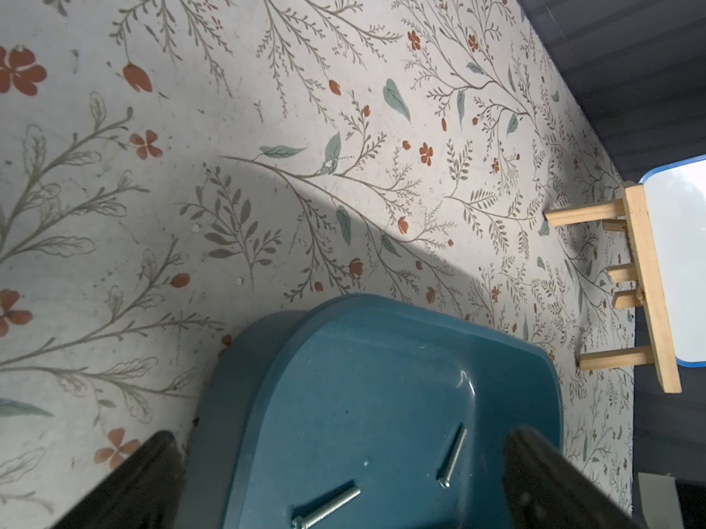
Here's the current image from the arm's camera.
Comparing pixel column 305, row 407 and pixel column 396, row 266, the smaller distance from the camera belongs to pixel column 305, row 407.
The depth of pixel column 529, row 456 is 8.7 cm.
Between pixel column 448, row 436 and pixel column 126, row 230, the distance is 23.9 cm.
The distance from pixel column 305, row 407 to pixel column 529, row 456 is 12.1 cm.
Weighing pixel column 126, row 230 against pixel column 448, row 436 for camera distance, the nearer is pixel column 126, row 230.
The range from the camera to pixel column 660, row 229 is 36.9 cm.
